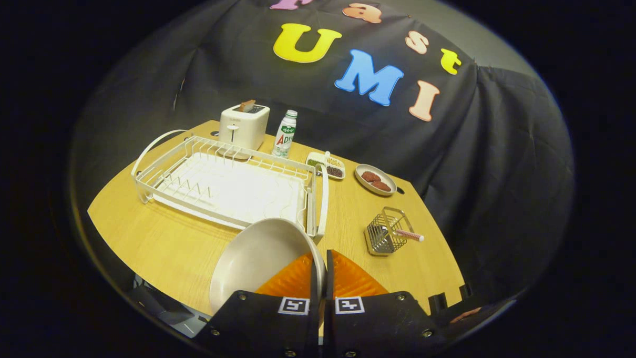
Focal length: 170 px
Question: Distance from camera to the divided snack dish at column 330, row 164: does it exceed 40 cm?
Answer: yes

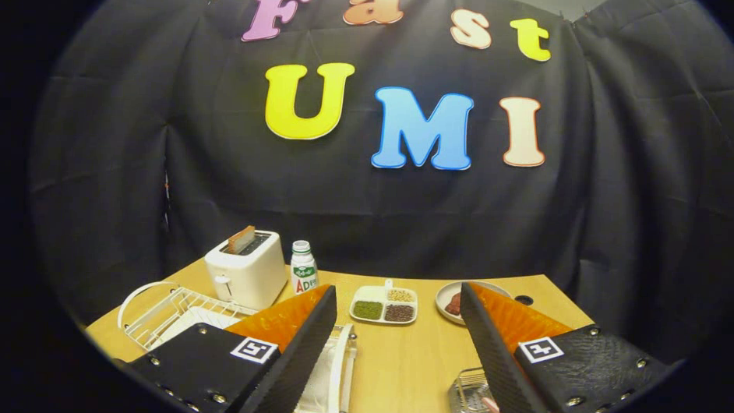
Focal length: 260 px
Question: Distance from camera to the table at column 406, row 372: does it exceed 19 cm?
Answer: yes

